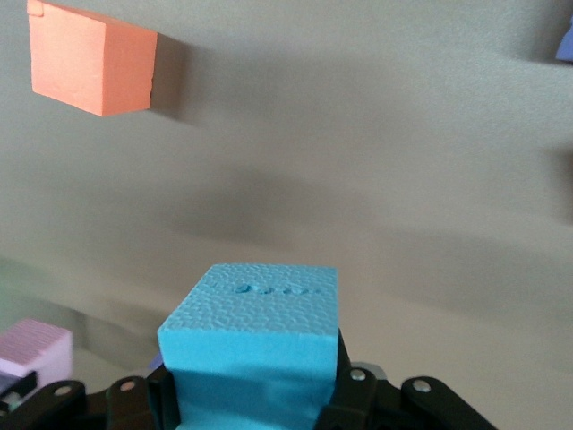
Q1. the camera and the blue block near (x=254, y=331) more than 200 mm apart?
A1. No.

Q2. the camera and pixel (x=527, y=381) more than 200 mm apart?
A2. Yes.

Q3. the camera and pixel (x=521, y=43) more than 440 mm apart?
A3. No.

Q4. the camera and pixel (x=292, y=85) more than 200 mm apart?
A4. Yes.

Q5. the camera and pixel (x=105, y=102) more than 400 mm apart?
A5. No.

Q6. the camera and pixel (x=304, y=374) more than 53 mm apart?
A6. Yes.

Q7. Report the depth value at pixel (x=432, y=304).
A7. 307 mm.

